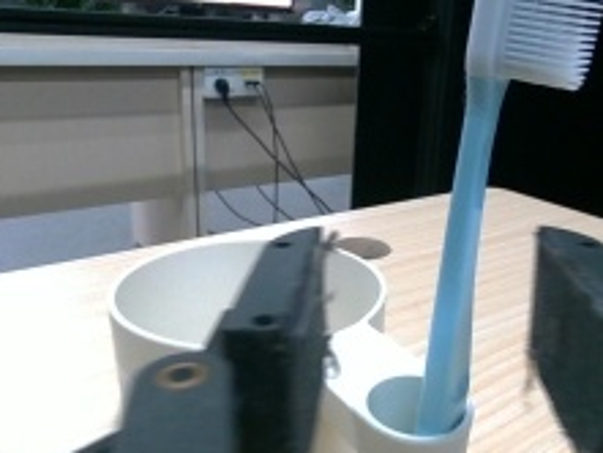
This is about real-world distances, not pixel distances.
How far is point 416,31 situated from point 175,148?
2.260 ft

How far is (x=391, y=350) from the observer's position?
0.439 ft

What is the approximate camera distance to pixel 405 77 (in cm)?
133.0

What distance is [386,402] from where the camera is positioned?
0.376 feet

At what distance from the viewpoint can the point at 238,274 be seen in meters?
0.21

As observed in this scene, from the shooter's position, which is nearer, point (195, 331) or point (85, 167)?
point (195, 331)

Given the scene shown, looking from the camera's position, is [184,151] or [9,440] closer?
[9,440]

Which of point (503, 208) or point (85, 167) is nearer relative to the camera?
point (503, 208)

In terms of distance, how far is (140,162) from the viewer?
61.46 inches

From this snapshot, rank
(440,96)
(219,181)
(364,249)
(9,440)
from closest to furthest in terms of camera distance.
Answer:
(9,440)
(364,249)
(440,96)
(219,181)

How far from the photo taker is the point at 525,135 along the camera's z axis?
1.28 m

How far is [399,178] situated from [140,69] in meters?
0.68

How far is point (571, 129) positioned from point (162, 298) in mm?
1181

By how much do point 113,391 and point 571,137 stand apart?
113.6cm

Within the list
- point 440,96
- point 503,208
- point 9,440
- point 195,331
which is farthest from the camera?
point 440,96

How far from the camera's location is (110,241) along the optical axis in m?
2.20

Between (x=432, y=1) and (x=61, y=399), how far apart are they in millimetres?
1219

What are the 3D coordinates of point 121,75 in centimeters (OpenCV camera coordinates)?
(-41.9, -35.8, 147.6)

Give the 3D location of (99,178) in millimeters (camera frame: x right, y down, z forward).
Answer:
(-488, -117, 1537)

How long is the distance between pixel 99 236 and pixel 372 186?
119.4 cm

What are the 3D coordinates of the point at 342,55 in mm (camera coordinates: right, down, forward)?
(119, -482, 1679)

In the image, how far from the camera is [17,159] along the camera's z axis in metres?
1.45

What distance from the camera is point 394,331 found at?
0.34m
